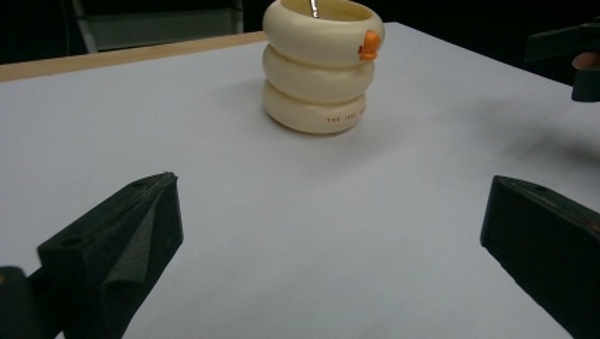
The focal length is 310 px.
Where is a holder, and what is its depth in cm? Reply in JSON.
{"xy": [321, 64], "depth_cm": 23.6}
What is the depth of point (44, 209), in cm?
18.7
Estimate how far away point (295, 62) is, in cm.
24.5
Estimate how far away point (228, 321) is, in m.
0.151
